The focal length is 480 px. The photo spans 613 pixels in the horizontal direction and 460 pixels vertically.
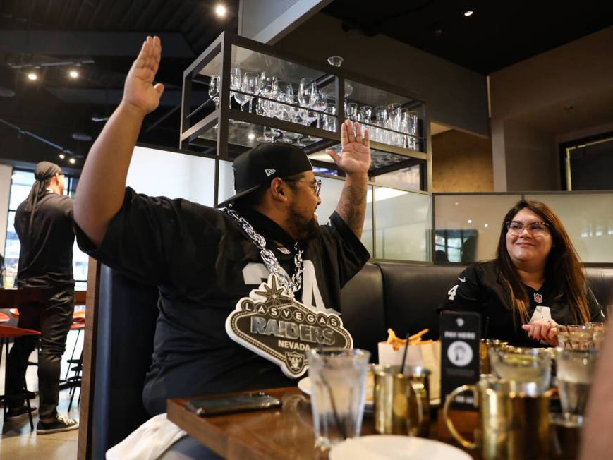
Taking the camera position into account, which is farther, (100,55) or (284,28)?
(100,55)

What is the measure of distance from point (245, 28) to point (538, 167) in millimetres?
4590

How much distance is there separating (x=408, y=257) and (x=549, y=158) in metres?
4.60

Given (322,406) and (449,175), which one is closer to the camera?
(322,406)

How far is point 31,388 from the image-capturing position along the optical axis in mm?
4074

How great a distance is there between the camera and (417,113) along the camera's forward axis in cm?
404

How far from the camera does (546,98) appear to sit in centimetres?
607

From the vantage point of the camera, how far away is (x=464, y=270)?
2.36 m

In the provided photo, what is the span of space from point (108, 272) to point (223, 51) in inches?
71.9

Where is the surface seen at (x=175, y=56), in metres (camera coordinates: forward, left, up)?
(6.20, 1.67, 2.21)

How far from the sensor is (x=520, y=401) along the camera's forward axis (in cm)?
57

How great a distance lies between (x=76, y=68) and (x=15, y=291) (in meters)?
4.90

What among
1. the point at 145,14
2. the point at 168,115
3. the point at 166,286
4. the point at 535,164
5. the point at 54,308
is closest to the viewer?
the point at 166,286

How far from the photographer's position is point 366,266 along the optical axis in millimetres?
2403

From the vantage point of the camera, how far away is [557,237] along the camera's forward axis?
2.26 metres

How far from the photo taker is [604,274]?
267cm

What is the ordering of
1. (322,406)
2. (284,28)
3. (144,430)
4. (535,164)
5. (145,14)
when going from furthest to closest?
(535,164) > (145,14) > (284,28) > (144,430) > (322,406)

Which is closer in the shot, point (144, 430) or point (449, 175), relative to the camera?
point (144, 430)

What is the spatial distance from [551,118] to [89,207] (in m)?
6.71

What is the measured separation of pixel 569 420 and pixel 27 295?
3.20 metres

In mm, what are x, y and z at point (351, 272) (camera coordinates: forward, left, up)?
(1769, -166, -157)

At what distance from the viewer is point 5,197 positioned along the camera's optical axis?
923 centimetres

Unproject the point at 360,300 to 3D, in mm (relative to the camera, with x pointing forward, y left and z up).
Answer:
(2273, -253, -331)
